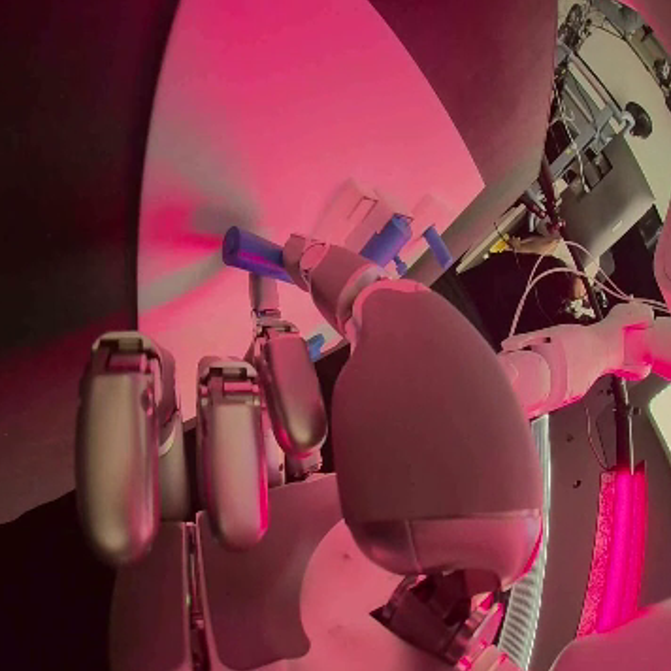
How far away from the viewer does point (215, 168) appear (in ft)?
0.27

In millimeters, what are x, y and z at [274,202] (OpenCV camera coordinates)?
(-30, -53, 118)

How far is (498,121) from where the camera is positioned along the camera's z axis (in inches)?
7.04

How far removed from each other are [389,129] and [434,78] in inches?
1.42

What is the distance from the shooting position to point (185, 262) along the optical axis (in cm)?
11.0

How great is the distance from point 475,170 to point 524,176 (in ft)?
1.06

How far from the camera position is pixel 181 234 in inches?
3.78

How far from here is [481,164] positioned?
0.783 feet

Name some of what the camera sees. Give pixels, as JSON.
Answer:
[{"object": "peg", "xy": [257, 249]}]

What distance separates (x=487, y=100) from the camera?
145 mm

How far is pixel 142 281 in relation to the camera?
0.10m

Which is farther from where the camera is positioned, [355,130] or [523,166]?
[523,166]

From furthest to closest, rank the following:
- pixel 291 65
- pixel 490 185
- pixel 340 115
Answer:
pixel 490 185, pixel 340 115, pixel 291 65

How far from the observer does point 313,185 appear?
12.5 centimetres

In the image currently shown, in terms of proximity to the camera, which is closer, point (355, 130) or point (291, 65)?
point (291, 65)

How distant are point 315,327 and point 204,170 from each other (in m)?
0.25

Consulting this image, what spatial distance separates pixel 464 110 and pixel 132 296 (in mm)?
231

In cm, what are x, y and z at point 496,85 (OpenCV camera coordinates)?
(12.4, -15.1, 13.4)
